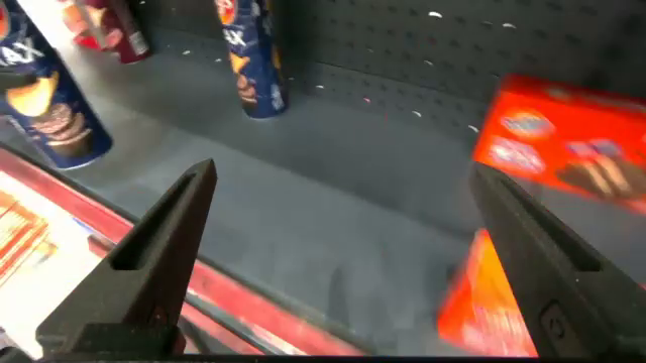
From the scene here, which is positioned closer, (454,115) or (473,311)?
(473,311)

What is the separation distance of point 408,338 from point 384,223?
0.113 metres

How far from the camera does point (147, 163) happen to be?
1.386 ft

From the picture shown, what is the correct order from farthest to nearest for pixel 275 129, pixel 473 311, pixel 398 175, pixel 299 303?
pixel 275 129
pixel 398 175
pixel 299 303
pixel 473 311

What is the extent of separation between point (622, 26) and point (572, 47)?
0.037 meters

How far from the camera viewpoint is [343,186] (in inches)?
15.00

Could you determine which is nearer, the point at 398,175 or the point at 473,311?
the point at 473,311

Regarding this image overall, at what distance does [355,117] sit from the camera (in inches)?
17.81

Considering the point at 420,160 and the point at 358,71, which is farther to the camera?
the point at 358,71

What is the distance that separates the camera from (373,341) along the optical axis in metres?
0.278

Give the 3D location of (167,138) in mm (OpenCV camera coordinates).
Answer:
(-211, -58, 452)

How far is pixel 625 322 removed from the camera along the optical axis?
0.065 metres

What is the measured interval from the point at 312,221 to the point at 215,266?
0.356 ft

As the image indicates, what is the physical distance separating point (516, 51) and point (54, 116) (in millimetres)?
489

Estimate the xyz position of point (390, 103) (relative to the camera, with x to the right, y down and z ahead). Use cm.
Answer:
(9.7, -10.9, 46.4)

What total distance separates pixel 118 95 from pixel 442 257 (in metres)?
0.529

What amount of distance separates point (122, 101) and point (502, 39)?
53.0cm

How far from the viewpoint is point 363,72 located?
465mm

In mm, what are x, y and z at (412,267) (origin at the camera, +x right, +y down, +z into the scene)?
(87, 83, 314)

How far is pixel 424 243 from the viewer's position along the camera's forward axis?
1.077 ft

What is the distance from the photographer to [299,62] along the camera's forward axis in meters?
0.501

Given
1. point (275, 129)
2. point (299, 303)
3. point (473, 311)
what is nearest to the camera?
point (473, 311)

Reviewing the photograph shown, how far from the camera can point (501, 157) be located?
0.374 m
